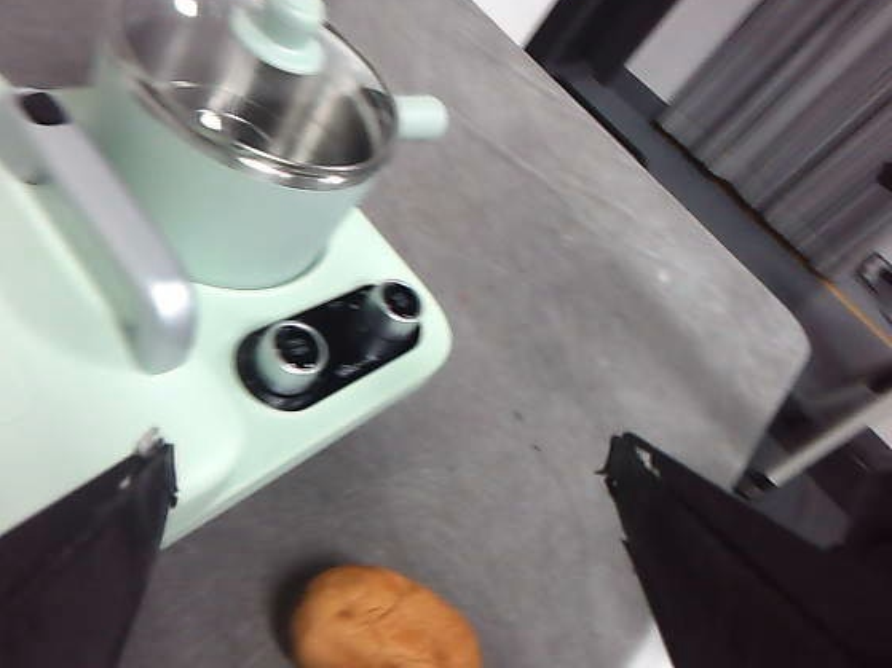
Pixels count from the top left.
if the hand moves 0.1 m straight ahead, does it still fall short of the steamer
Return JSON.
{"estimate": true}
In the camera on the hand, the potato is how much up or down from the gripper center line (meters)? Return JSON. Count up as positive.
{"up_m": -0.200}
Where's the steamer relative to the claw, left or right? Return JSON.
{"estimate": "left"}
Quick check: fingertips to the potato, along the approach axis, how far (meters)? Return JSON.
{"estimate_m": 0.163}
